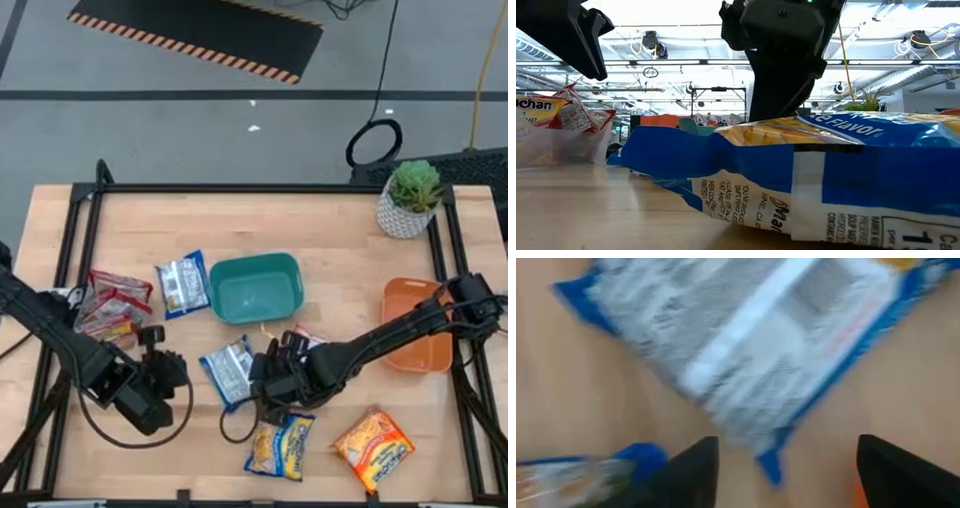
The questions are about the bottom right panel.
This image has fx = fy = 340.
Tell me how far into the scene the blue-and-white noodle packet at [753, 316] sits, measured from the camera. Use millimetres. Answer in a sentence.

The blue-and-white noodle packet at [753, 316] has a depth from the camera of 114mm.

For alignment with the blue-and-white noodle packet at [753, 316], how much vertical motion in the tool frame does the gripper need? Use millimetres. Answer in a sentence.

Aligning the fingers with the blue-and-white noodle packet at [753, 316], as seen in the wrist camera, takes a vertical move of 39mm up.

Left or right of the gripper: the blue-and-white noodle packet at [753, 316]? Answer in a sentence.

With the gripper as reference, the blue-and-white noodle packet at [753, 316] sits to the left.

